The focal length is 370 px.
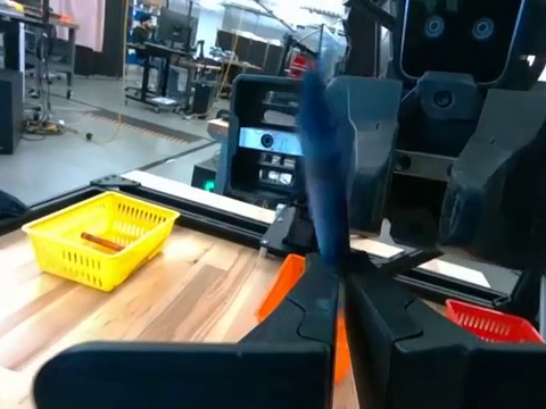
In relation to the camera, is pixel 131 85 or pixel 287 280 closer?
pixel 287 280

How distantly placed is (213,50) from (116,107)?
1.549m

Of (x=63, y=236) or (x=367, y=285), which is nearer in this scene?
(x=367, y=285)

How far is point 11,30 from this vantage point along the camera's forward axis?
11.715 feet

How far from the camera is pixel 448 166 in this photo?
139mm

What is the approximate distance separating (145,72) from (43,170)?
3168 millimetres

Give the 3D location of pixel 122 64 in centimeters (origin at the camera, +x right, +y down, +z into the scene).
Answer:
(-217.0, -204.0, 556.4)

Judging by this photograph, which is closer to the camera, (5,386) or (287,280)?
(5,386)

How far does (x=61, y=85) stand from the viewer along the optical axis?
5.314 metres

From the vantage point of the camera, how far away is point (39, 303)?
400mm

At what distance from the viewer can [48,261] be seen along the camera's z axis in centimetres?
43.4

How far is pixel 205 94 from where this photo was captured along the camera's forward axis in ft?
18.384

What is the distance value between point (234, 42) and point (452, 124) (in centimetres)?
563.0

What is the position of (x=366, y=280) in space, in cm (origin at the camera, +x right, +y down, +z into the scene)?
(2.2, 1.7, 8.2)

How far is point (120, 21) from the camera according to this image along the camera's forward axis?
5.365 m

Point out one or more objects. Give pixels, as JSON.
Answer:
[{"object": "blue wax crayon", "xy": [316, 159]}]

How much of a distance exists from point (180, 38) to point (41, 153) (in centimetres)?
296.3

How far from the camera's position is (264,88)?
0.560 ft
